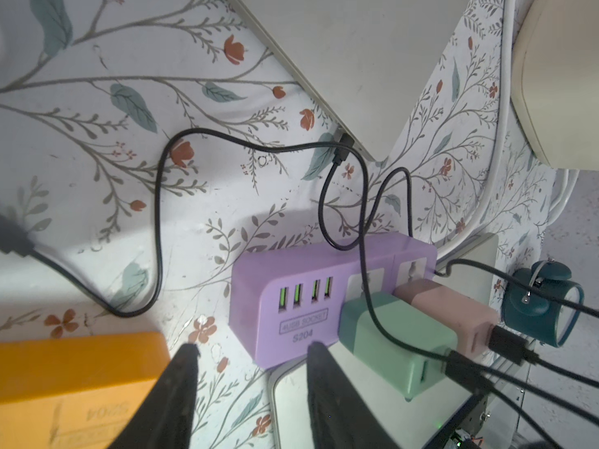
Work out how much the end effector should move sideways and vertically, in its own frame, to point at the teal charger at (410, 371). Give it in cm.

Right: 7.5cm; down: 4.5cm

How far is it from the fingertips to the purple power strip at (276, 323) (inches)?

Roughly 1.9in

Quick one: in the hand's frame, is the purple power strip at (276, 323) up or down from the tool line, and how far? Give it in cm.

Down: 2.8cm

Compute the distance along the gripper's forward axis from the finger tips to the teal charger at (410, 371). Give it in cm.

Roughly 2.4cm

